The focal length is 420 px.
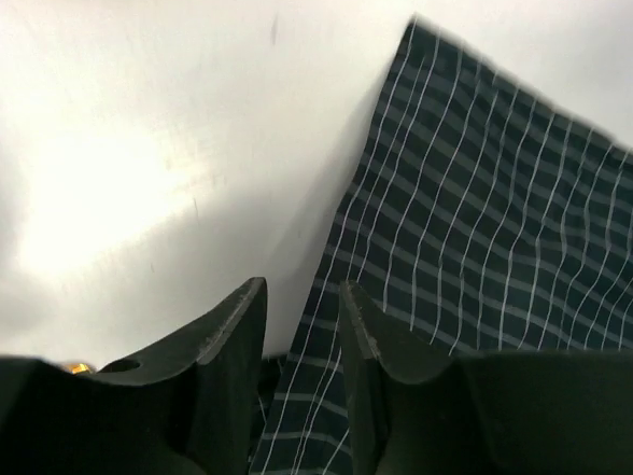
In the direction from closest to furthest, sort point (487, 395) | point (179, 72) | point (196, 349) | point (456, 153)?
point (487, 395)
point (196, 349)
point (179, 72)
point (456, 153)

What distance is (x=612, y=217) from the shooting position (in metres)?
0.29

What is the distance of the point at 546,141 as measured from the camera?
27.1 centimetres

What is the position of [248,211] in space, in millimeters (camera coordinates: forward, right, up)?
(225, -36, 14)

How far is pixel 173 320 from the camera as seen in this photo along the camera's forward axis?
0.710 feet

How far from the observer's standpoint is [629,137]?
293mm

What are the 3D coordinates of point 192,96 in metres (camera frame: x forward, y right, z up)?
(0.214, -0.063, 0.072)

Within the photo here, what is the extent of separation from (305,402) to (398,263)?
3.66 inches

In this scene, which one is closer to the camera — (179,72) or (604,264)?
(179,72)

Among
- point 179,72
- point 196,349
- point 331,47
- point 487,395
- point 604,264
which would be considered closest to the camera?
point 487,395

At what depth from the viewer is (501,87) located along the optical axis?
26.0 cm

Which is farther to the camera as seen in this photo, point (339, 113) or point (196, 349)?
point (339, 113)

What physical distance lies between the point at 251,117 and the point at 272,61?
0.03 metres

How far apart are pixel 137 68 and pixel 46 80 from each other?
0.04 m

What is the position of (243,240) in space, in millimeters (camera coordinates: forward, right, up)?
(225, -39, -2)

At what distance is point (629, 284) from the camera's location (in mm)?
294

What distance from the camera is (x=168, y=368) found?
71mm

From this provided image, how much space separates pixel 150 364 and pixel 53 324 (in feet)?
0.53

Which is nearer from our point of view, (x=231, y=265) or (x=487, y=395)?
(x=487, y=395)

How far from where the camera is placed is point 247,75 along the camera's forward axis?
22.1cm

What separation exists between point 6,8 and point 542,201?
30.9cm

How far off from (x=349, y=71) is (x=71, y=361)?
0.21 meters

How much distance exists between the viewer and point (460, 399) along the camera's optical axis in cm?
4.1
